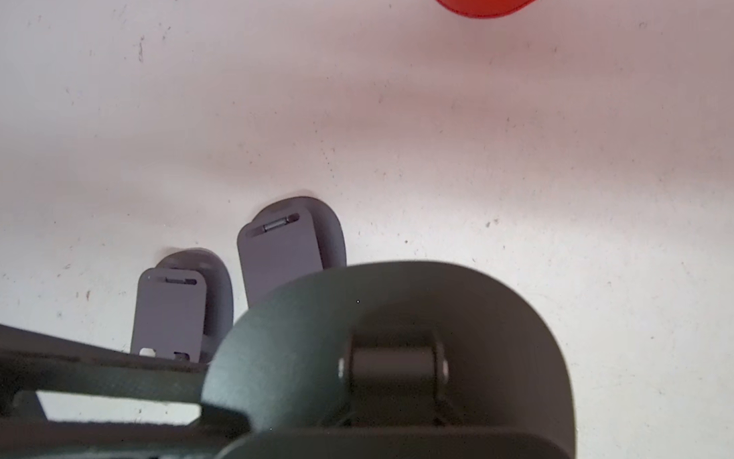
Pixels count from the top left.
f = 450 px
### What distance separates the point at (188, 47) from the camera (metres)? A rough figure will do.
0.40 m.

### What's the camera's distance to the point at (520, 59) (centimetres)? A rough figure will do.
29 cm.

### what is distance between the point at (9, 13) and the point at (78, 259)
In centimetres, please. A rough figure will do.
26 cm.

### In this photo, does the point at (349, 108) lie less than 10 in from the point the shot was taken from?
No.

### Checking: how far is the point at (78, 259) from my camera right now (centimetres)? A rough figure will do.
41 cm.

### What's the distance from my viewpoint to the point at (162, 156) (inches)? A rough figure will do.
15 in.

